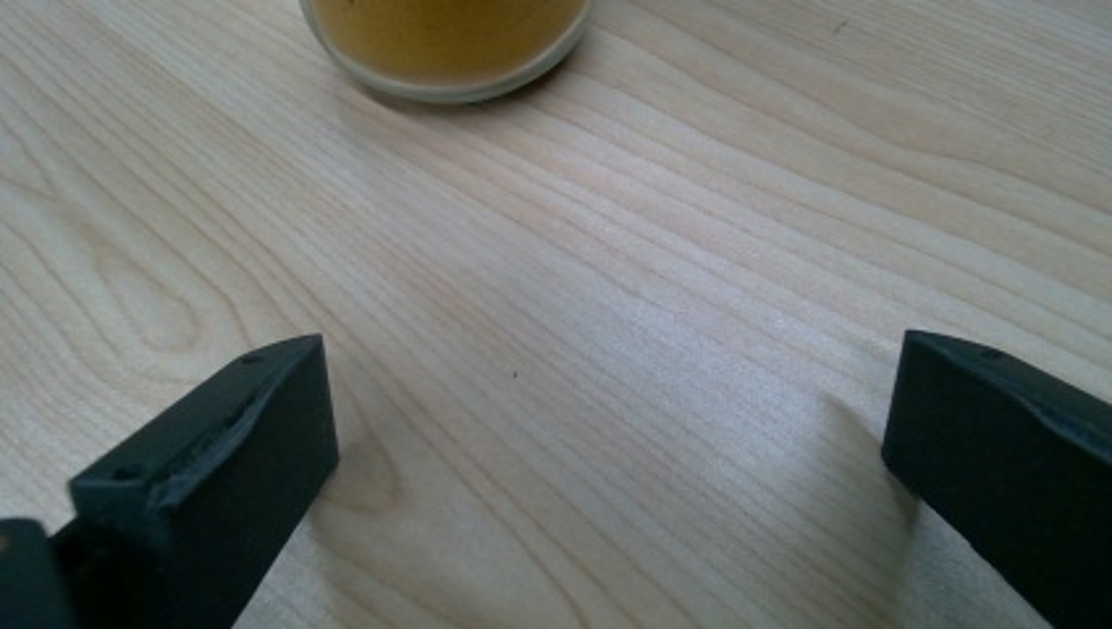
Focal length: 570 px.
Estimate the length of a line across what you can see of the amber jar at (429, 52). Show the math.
Physical size ≈ 4.9 cm
Edge pixels: (329, 52), (567, 52)
Apparent size = 567 - 329 = 238 px
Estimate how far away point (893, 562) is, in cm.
8.6
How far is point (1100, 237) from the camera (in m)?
0.110
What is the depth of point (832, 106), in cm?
12.4
